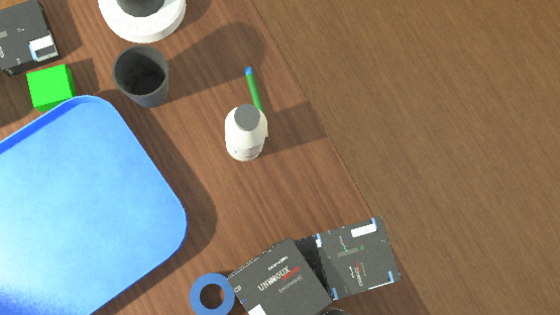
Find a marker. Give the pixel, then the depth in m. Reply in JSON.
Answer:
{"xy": [254, 91], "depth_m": 0.767}

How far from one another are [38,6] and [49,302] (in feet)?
1.318

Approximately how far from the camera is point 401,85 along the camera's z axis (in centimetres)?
152.3

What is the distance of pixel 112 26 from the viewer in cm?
74.9

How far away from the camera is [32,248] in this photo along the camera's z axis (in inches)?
27.96

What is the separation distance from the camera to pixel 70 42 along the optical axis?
2.521 feet

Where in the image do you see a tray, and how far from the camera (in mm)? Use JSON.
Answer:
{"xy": [40, 231], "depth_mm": 715}

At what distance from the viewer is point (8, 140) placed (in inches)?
28.11

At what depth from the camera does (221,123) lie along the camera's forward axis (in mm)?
766

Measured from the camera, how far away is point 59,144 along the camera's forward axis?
738mm

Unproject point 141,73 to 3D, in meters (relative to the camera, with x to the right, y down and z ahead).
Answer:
(-0.194, -0.118, 0.751)

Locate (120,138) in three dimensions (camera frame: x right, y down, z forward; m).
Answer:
(-0.221, -0.026, 0.746)

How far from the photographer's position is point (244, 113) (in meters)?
0.620

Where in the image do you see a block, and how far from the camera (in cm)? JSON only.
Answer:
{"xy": [50, 87], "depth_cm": 72.5}
